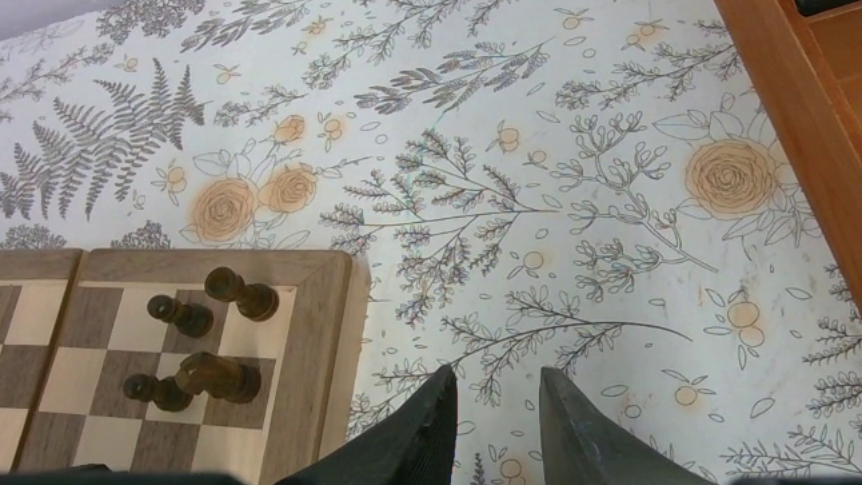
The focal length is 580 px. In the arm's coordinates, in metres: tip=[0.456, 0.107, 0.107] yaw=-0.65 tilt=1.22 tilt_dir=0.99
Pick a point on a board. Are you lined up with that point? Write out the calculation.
Board: pixel (318, 345)
Going straight down, the gripper lands at: (551, 431)
Gap right in the image ~ -0.097 m
Gap up in the image ~ 0.037 m
Image right, in the arm's axes = (cos(yaw), sin(yaw)) = (cos(-0.65), sin(-0.65)) = (0.796, -0.605)
Image up, in the arm's axes = (-sin(yaw), cos(yaw)) = (0.605, 0.796)
Move = gap right * image right + gap up * image up = -0.097 * (0.796, -0.605) + 0.037 * (0.605, 0.796) = (-0.055, 0.088) m
Target = tip + move = (0.456, 0.107) + (-0.055, 0.088) = (0.401, 0.195) m
Length of the move = sqrt((-0.055)**2 + 0.088**2) = 0.104 m
Lined up (within 0.02 m)? 0.104 >= 0.02, so no
